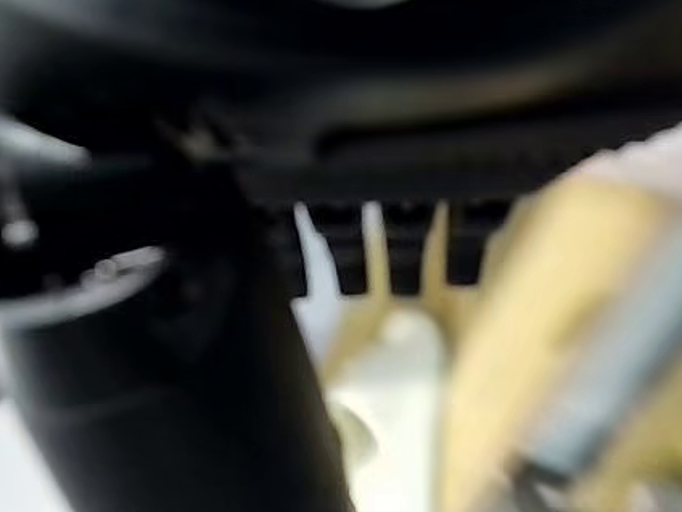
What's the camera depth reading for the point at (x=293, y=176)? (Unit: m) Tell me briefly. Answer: Along the camera's viewing axis, the point at (x=293, y=176) is 0.067 m out.
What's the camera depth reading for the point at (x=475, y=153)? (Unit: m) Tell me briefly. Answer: Along the camera's viewing axis, the point at (x=475, y=153) is 0.060 m out.
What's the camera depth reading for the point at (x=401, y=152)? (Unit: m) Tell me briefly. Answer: Along the camera's viewing axis, the point at (x=401, y=152) is 0.061 m out.
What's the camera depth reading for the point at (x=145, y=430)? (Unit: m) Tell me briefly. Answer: Along the camera's viewing axis, the point at (x=145, y=430) is 0.056 m out.
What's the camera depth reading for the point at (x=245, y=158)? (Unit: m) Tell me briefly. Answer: Along the camera's viewing axis, the point at (x=245, y=158) is 0.063 m out.
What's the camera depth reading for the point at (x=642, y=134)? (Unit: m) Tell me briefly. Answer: Along the camera's viewing axis, the point at (x=642, y=134) is 0.057 m out.
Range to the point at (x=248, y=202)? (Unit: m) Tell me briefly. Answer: From the lens, the point at (x=248, y=202) is about 0.066 m away.
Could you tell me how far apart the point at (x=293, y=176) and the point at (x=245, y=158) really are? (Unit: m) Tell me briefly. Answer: Measured point to point, the point at (x=293, y=176) and the point at (x=245, y=158) are 0.007 m apart.
